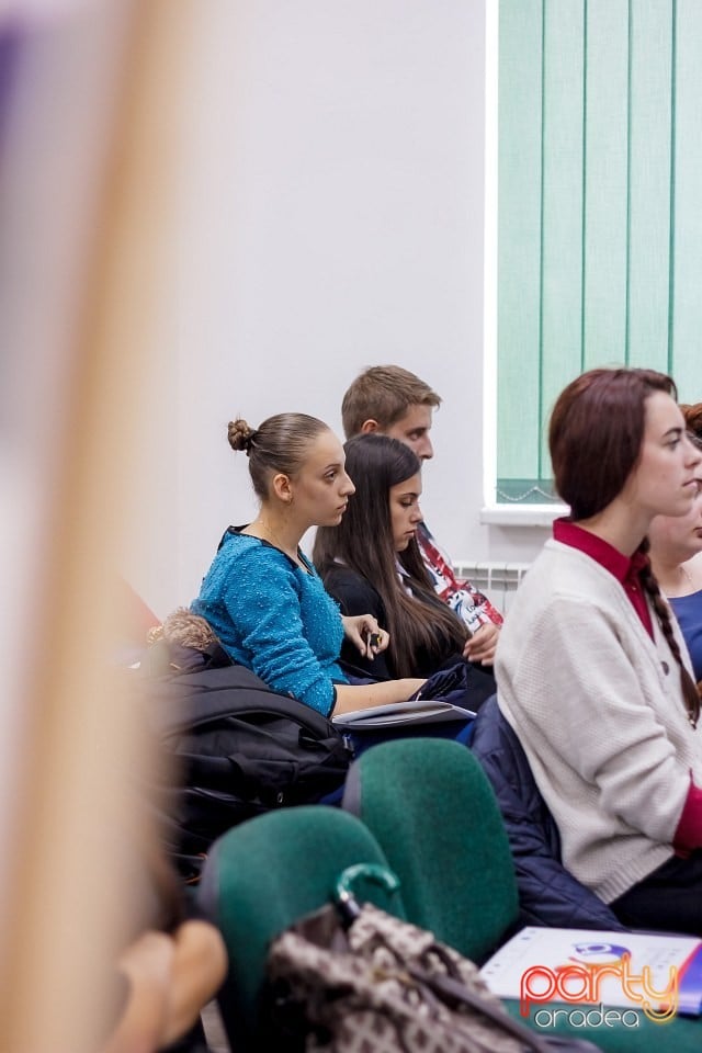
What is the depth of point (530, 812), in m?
4.140
